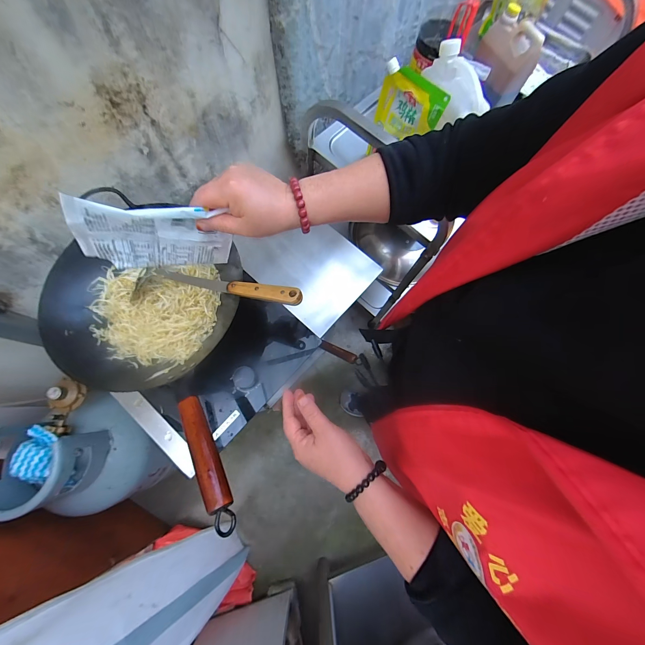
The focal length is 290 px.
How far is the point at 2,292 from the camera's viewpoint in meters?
0.562

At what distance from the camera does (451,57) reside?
0.551 metres

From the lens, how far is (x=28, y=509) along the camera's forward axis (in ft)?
1.776

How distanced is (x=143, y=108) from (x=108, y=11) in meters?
0.124

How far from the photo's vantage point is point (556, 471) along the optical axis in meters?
0.143

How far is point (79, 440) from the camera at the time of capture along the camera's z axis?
2.108 ft

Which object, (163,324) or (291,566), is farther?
(291,566)

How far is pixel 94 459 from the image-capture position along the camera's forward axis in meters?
0.689

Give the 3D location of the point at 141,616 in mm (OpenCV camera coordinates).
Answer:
(-361, 587, 573)

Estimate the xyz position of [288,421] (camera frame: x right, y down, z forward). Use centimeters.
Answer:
(-4.3, 12.6, 36.7)

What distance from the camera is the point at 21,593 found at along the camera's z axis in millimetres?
506

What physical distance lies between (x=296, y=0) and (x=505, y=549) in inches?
34.02

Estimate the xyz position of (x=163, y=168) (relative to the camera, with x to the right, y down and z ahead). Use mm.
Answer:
(-345, -335, 626)

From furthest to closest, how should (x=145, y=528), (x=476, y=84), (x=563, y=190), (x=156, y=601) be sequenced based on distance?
(x=145, y=528)
(x=156, y=601)
(x=476, y=84)
(x=563, y=190)

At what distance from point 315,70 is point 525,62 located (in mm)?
480

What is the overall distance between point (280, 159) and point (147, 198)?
39.6 centimetres

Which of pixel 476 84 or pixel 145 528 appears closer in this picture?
pixel 476 84

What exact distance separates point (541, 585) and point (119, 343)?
0.615m

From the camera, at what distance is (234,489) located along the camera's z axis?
1.131 meters

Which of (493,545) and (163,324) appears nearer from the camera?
(493,545)

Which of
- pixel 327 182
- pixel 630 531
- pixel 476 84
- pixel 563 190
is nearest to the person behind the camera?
pixel 630 531

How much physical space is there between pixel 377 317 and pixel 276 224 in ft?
3.011

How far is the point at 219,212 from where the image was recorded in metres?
0.323
